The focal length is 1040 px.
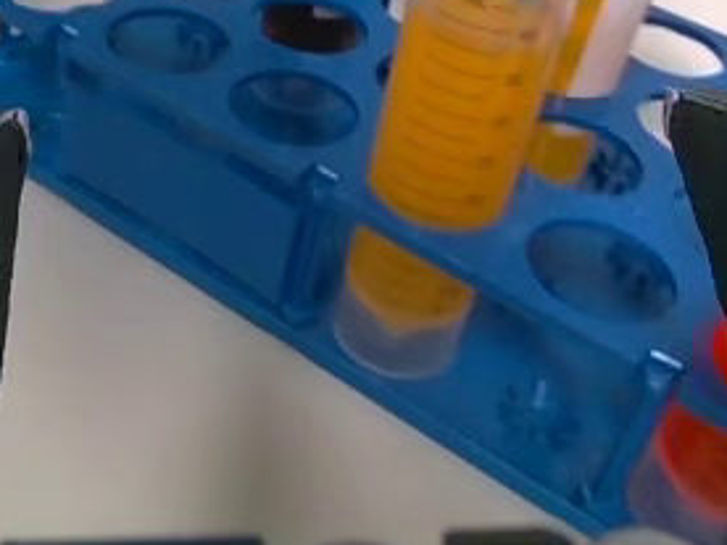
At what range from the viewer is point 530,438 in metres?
0.222

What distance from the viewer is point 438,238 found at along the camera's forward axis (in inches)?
7.79

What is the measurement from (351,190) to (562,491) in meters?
0.071

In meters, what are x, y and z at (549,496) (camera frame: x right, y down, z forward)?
(0.035, 0.042, 0.211)

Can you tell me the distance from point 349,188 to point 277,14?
7.2cm

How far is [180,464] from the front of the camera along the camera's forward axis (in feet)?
0.668

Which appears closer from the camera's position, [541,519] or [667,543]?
[667,543]

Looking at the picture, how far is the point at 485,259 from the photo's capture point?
0.644ft

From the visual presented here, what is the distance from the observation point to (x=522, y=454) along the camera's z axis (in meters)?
0.219

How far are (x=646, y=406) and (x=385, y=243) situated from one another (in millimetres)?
56

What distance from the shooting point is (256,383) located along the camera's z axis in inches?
8.75

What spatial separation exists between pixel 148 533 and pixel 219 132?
0.077 m

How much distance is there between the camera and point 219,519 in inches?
7.77

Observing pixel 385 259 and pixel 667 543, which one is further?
pixel 385 259

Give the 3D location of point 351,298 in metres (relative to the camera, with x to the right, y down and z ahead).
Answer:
(-0.003, 0.005, 0.220)

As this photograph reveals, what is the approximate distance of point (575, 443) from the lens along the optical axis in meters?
0.221

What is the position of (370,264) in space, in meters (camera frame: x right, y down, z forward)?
(0.001, -0.002, 0.212)

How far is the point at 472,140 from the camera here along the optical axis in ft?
0.609

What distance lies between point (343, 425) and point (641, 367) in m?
0.063

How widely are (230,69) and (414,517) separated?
9.9 centimetres

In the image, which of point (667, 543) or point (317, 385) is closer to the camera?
point (667, 543)
